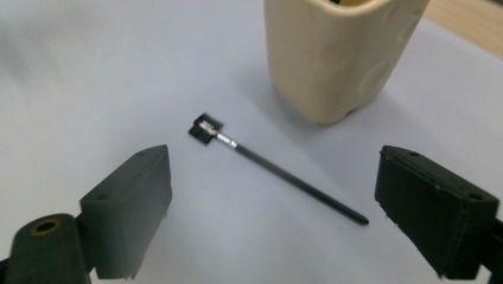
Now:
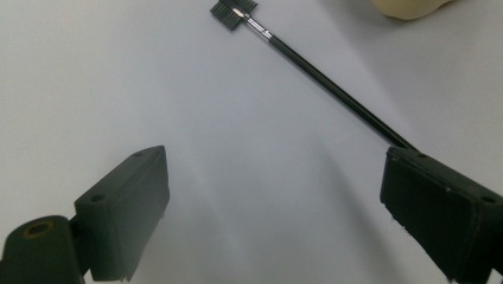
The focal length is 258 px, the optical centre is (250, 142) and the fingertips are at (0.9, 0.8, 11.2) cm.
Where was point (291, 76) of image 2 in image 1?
[256, 172]
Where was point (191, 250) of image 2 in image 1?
out of view
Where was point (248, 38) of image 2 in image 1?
[219, 148]
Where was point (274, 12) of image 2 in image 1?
[237, 128]
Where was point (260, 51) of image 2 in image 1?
[229, 157]
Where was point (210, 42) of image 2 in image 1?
[189, 154]
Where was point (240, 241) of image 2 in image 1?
out of view
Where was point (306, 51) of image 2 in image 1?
[264, 152]
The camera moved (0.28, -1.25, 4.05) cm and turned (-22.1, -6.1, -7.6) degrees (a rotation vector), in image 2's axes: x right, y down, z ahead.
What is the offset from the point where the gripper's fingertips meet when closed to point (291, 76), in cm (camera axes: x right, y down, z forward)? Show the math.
Match in image 1: (256, 172)
Lens distortion: small
Corrected for the turn = (256, 172) rotated by (22.1, 6.1, 7.6) degrees = (287, 73)
Disparity in x = 287 − 291 = -4 px, too small to triangulate
Depth ≈ 16.3 cm
Right of the camera = (x − centre x) × depth ÷ focal length = (291 − 250) × 16.3 ÷ 258 = 2.6 cm
Down from the camera = (y − centre y) × depth ÷ focal length = (76 − 142) × 16.3 ÷ 258 = -4.2 cm
From the fingertips = (right, down, depth) − fingertips = (2.6, -4.2, 16.3) − (0.9, 0.8, 11.2) = (1.7, -5.0, 5.1) cm
Between the fingers? no
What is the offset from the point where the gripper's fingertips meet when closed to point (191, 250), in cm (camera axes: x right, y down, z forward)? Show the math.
Match in image 1: out of view, so can't triangulate
Depth ≈ 16.0 cm
Right of the camera = (x − centre x) × depth ÷ focal length = (191 − 250) × 16.0 ÷ 258 = -3.7 cm
Down from the camera = (y − centre y) × depth ÷ focal length = (250 − 142) × 16.0 ÷ 258 = 6.7 cm
From the fingertips = (right, down, depth) − fingertips = (-3.7, 6.7, 16.0) − (0.9, 0.8, 11.2) = (-4.6, 5.9, 4.8) cm
Between the fingers? no
